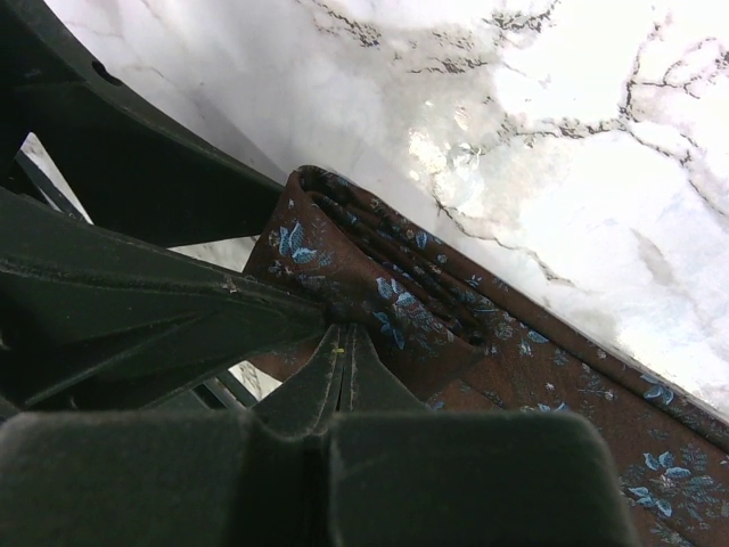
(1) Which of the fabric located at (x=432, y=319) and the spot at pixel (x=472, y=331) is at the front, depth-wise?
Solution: the fabric located at (x=432, y=319)
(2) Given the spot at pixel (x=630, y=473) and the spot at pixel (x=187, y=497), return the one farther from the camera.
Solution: the spot at pixel (x=630, y=473)
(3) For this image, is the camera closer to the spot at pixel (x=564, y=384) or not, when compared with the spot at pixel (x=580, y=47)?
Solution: no
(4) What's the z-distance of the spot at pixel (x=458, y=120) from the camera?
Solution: 5.7 inches
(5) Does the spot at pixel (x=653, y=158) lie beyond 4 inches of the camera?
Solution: yes
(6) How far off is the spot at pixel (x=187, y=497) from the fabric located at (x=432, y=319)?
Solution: 4.2 inches
